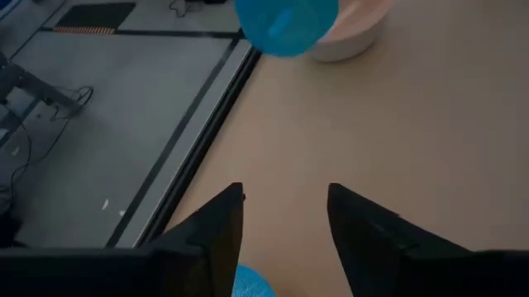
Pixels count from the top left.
How far apart are the fingertips and the teal bowl @ (284, 24)? Answer: Estimated at 23.3 centimeters.
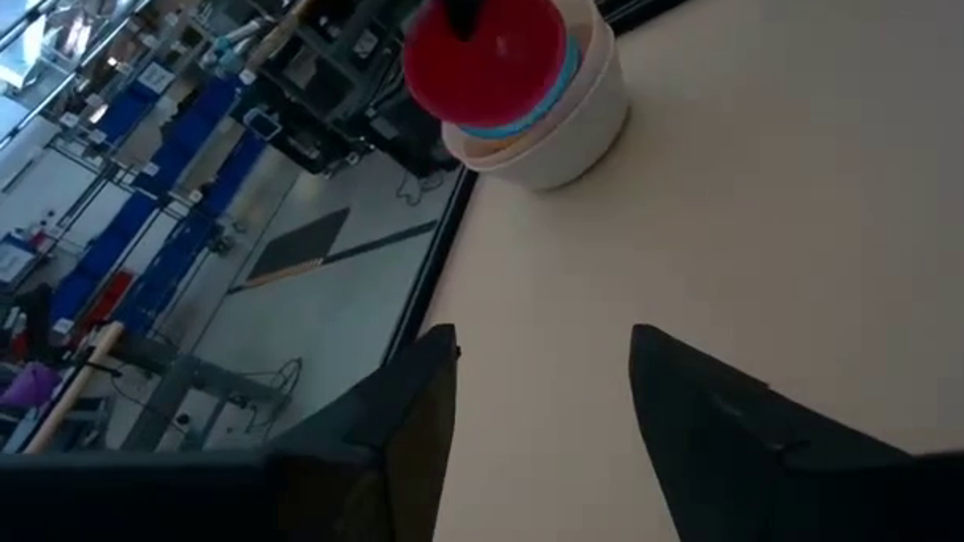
How far apart are the fingertips and the magenta-red bowl @ (482, 51)? Answer: Estimated at 26.1 centimeters.
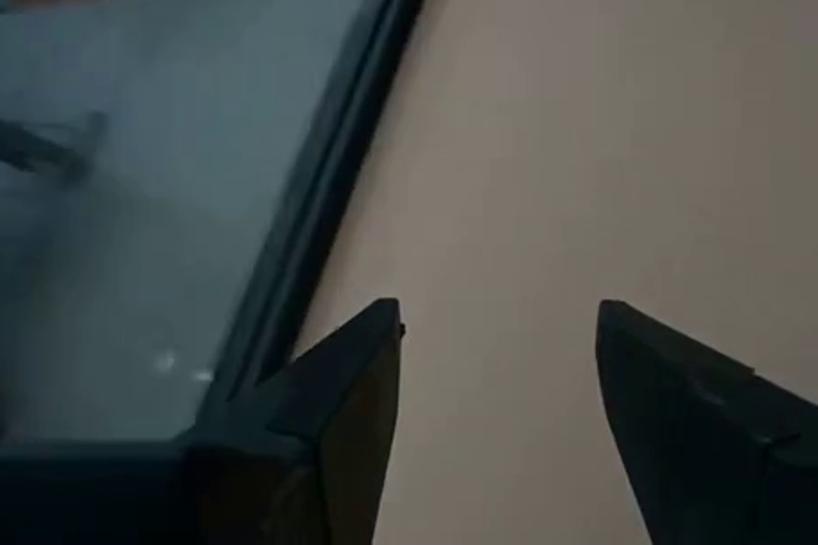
How far apart are the fingertips and the dark rail @ (329, 133)? Answer: Estimated at 21.9 centimeters.
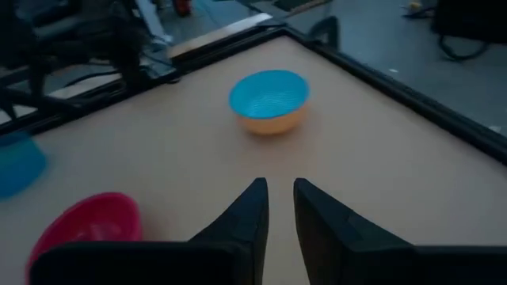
How far apart are the fingertips and the peach-orange bowl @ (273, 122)? Answer: Estimated at 25.3 centimeters.
